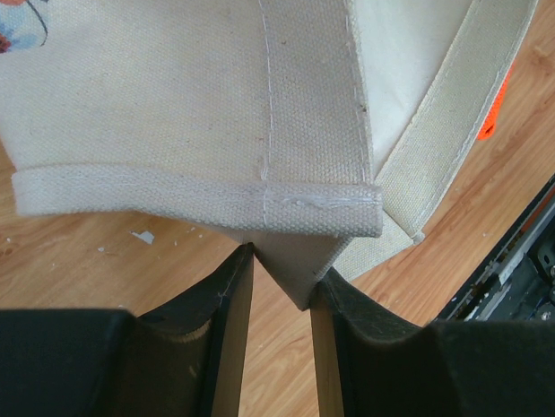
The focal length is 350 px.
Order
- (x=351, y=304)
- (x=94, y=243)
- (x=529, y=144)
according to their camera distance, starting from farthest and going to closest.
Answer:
(x=529, y=144) > (x=94, y=243) > (x=351, y=304)

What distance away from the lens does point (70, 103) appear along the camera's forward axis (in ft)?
0.33

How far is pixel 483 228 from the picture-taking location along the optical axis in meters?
0.36

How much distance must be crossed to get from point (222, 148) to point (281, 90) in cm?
2.2

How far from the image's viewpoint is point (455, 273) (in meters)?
0.34

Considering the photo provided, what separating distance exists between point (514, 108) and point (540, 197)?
0.11 m

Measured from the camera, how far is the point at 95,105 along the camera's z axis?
0.10 meters

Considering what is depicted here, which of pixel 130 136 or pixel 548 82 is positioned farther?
pixel 548 82

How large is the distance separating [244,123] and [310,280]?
57mm

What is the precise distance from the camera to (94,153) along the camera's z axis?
93 mm

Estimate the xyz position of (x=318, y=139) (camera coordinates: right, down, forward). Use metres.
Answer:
(0.010, -0.017, 0.089)

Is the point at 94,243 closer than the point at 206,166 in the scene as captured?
No

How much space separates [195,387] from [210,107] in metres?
0.07

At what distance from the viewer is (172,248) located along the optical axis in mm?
247

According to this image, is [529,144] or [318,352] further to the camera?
[529,144]

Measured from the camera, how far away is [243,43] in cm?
10.0

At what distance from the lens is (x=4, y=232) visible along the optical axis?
0.698 feet

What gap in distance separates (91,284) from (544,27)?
1.776 ft

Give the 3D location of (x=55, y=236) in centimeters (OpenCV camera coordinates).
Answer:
(-14.1, 1.8, 22.2)

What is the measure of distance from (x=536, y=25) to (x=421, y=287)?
13.44 inches

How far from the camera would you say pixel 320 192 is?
0.271 feet

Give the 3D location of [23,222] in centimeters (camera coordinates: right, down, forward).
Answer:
(-15.7, 0.9, 21.6)

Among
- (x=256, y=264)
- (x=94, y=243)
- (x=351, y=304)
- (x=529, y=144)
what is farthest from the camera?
(x=529, y=144)
